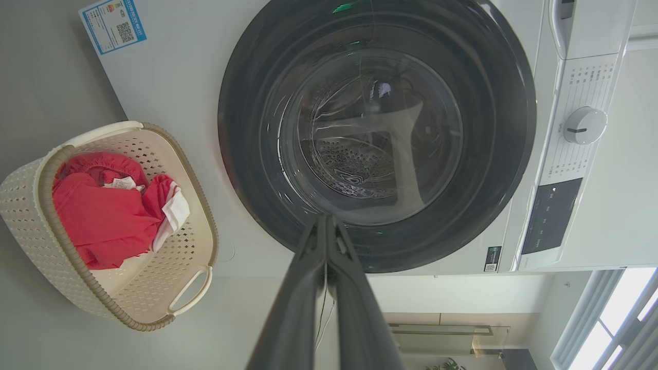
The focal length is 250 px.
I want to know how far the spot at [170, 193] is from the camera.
The depth is 367 millimeters.
